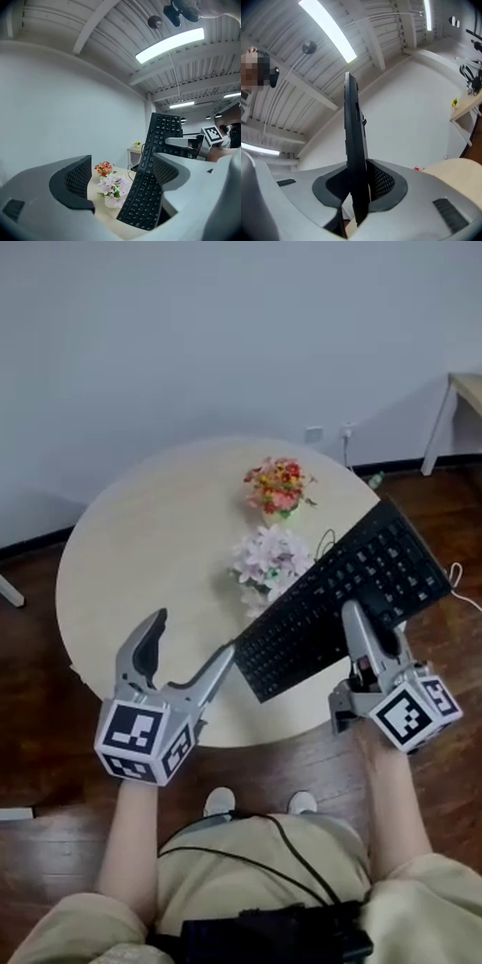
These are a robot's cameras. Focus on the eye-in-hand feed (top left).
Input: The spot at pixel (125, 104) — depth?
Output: approximately 203.1 centimeters
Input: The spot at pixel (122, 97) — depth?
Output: approximately 197.2 centimeters
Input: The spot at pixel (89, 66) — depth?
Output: approximately 125.7 centimeters
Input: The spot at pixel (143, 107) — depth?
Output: approximately 280.0 centimeters
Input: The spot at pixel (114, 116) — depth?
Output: approximately 170.1 centimeters
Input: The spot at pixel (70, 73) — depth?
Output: approximately 103.8 centimeters
